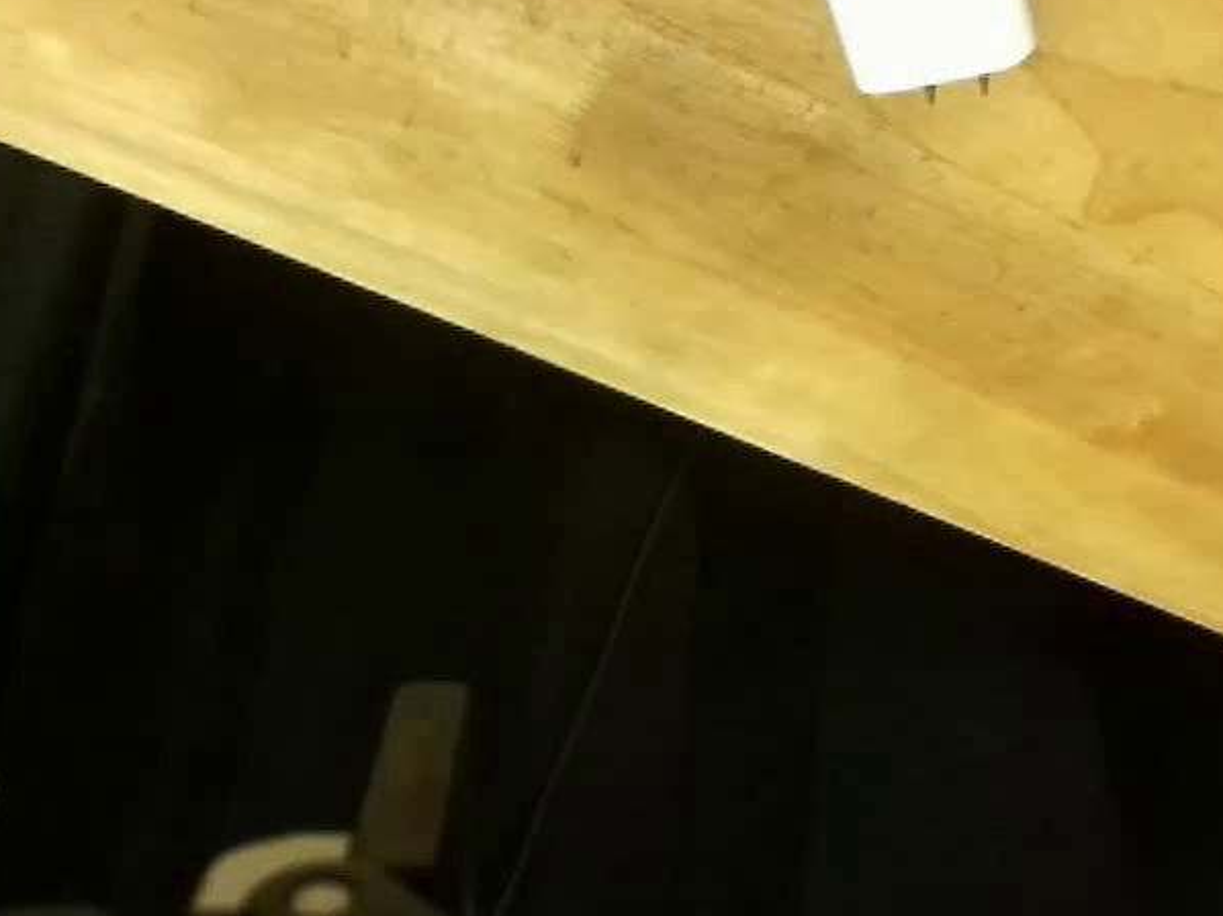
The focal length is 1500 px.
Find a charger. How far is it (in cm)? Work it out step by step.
Pixel: (900, 33)
Edges: (831, 14), (1031, 14)
Size in the image = 1031 - 831 = 200 px
Real size ~ 4.3 cm
Distance from the camera = focal length * real size / size in the image = 1500 * 4.3 / 200 = 32.2 cm
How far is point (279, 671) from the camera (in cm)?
54.4
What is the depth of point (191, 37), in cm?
40.6
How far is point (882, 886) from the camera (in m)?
0.628
